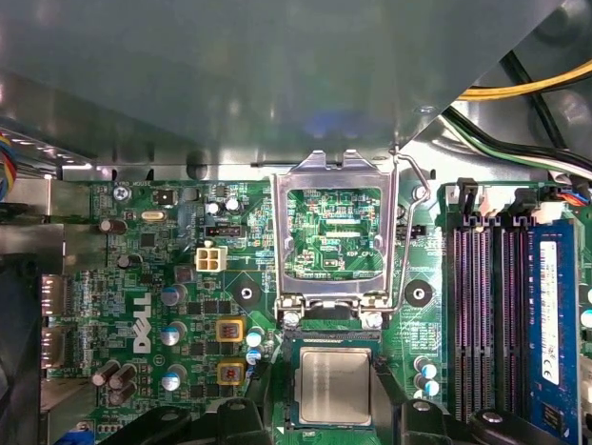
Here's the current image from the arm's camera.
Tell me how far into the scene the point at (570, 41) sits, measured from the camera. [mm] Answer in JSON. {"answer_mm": 180}
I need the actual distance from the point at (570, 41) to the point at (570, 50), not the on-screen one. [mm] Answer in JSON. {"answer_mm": 5}
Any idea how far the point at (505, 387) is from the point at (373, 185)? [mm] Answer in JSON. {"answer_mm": 103}
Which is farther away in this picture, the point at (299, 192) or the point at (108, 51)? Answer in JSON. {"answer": "point at (299, 192)"}
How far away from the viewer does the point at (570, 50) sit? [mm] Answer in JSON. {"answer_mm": 180}
